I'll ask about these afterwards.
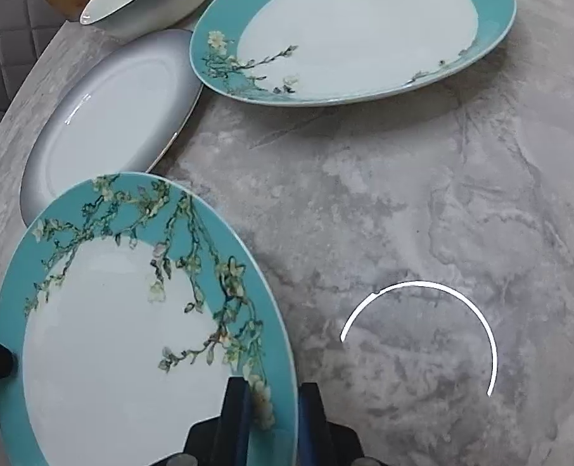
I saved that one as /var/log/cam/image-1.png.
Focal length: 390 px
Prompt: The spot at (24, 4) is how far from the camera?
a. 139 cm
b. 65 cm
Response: b

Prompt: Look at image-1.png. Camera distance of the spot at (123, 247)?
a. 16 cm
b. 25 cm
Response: a

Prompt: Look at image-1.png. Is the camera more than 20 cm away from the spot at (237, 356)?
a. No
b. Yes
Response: a

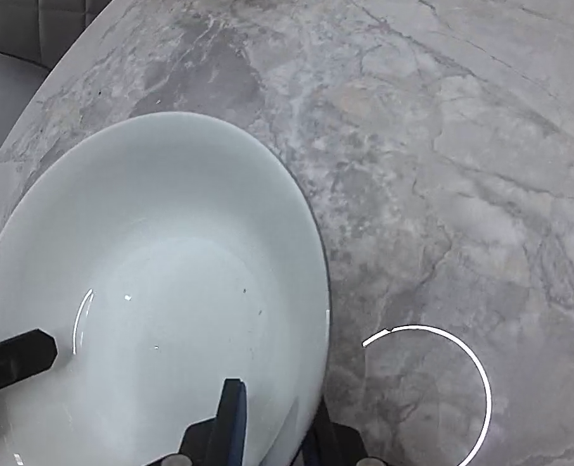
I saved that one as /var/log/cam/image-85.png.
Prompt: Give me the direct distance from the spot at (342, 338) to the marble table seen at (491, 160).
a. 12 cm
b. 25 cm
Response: a

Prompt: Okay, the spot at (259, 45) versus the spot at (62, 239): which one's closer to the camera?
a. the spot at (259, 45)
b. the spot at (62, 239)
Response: b

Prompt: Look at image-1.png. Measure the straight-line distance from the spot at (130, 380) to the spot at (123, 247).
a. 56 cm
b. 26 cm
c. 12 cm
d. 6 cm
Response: d

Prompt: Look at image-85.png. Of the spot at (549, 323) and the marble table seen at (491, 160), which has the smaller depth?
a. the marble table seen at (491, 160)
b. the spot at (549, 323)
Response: b

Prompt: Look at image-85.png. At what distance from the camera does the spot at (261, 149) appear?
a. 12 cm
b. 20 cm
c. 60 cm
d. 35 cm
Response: a

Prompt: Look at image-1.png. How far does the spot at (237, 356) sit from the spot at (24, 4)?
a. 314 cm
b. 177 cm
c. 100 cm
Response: c

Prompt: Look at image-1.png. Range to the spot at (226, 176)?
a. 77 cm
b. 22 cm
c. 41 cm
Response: b

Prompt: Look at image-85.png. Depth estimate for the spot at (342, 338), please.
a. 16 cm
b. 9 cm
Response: a

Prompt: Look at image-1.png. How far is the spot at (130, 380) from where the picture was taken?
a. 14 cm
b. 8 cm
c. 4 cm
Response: a

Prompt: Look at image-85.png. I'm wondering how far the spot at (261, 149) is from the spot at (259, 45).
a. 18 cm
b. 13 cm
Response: a

